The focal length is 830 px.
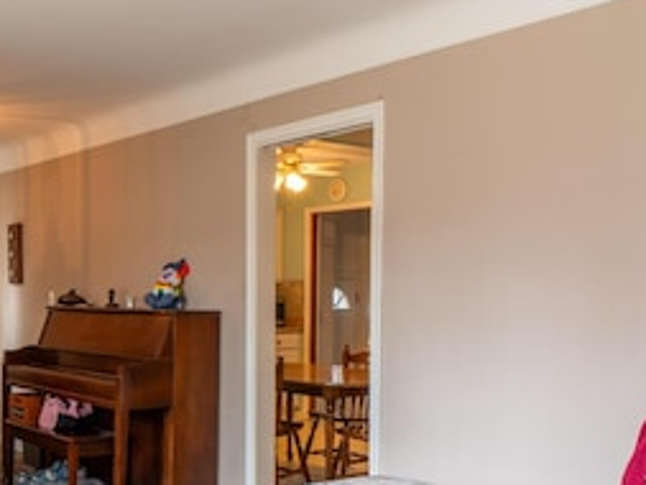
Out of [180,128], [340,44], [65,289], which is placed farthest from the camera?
[65,289]

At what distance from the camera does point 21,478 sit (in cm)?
478

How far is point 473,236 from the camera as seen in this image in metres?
3.51

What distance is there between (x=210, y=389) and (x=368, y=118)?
1682 millimetres

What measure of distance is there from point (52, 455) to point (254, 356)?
1.83 metres

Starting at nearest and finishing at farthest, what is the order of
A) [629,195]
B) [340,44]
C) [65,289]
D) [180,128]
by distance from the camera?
[629,195] < [340,44] < [180,128] < [65,289]

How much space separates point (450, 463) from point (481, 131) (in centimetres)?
134

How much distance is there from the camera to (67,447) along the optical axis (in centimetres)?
419

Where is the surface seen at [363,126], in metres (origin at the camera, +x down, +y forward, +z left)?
(-0.52, 4.00, -0.16)

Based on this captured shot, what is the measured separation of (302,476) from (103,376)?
1670mm

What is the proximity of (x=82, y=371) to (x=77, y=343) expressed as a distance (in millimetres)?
687

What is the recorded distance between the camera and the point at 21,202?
623 cm

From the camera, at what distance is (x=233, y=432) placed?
14.6 ft

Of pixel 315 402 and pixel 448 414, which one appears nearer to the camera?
pixel 448 414

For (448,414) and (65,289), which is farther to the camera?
(65,289)

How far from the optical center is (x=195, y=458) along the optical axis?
442 cm

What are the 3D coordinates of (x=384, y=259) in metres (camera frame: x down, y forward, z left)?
(0.08, 3.81, -0.25)

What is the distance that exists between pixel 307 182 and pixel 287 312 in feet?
3.76

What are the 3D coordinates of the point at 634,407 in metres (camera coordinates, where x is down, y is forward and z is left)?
(0.56, 3.03, -1.01)

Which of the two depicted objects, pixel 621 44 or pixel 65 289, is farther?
pixel 65 289

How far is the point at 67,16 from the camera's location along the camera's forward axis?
3517mm

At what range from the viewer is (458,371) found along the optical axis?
3.51 meters

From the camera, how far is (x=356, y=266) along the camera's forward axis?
24.7ft
